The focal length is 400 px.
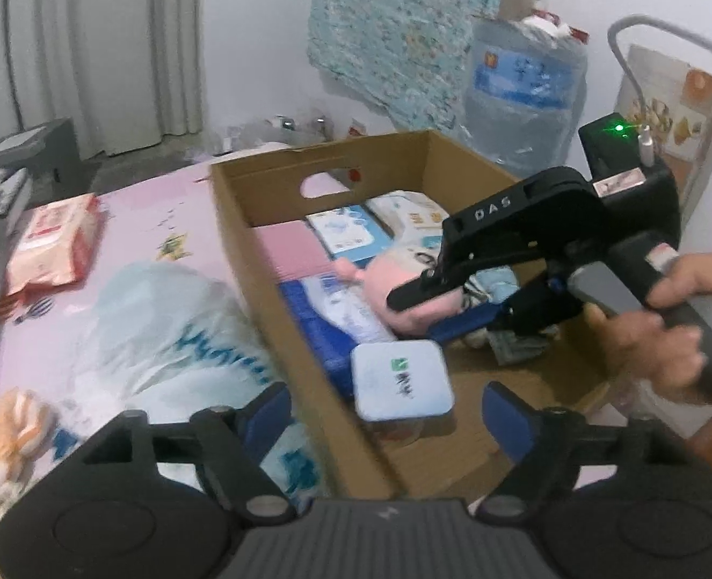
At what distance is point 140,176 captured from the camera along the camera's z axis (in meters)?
1.710

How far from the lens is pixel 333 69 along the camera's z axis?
1661mm

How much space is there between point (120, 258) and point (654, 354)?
1.788ft

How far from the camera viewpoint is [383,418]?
237mm

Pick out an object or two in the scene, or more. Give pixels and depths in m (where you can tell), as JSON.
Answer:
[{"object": "cardboard box", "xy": [254, 273], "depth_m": 0.258}, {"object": "plush", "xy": [383, 290]}, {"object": "cup", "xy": [402, 382], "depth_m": 0.257}]

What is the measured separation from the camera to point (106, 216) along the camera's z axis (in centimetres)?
53.5

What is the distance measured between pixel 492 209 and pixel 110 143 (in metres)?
2.395

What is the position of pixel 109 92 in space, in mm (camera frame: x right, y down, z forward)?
(-1384, -1078, 1710)

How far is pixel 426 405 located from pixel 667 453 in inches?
7.24

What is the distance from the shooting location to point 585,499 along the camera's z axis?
54mm

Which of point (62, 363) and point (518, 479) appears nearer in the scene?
point (518, 479)

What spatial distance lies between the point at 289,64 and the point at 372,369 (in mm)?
2050

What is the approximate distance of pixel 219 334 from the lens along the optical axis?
0.239 meters

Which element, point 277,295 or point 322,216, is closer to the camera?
point 277,295

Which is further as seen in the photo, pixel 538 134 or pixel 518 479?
pixel 538 134

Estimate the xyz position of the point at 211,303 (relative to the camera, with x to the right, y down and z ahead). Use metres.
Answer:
(-0.097, 0.009, 0.258)

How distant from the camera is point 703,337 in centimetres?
12.8

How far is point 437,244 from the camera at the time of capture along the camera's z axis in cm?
42.6
